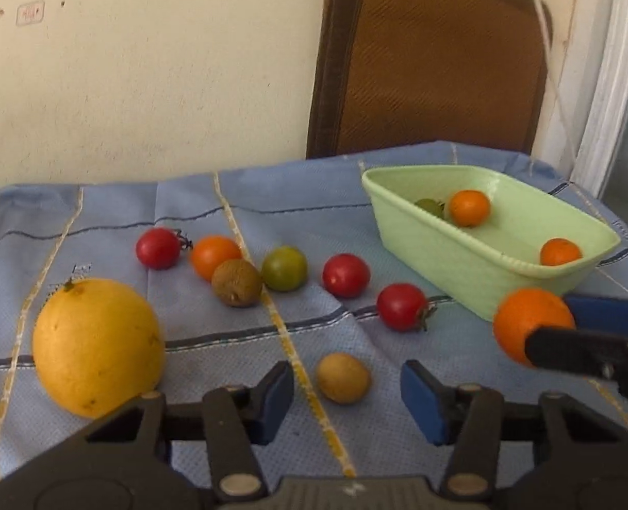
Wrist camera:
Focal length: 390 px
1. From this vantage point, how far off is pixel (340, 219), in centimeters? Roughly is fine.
Somewhere near 35 cm.
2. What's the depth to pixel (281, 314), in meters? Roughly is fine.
Estimated at 0.22 m.
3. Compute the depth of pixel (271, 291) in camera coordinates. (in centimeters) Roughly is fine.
I'd estimate 24 cm.
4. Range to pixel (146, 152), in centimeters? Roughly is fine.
About 40 cm from the camera.
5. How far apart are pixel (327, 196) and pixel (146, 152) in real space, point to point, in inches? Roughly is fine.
It comes to 8 in.
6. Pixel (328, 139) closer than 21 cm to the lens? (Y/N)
N
